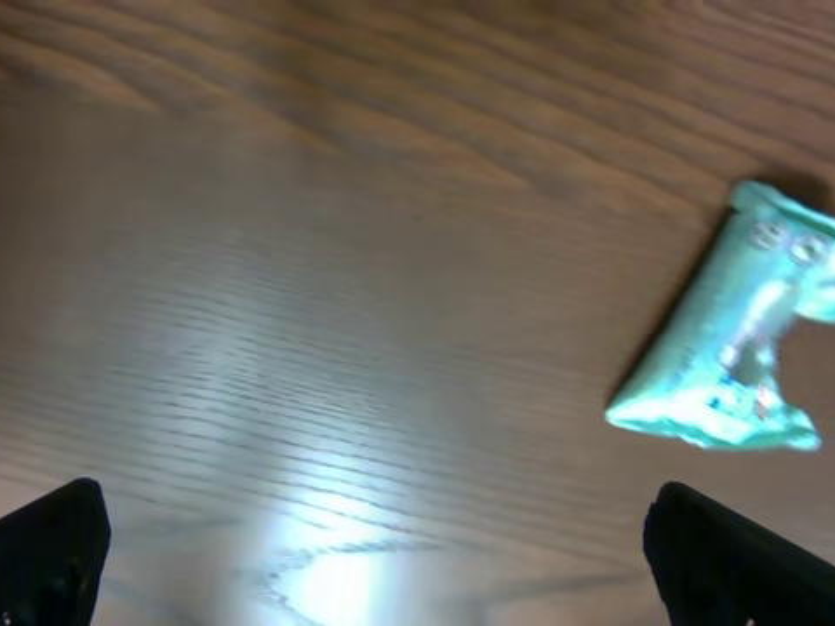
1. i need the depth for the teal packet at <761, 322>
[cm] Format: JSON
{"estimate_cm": 23.4}
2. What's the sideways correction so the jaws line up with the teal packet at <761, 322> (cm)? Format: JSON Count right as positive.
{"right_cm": 16.3}
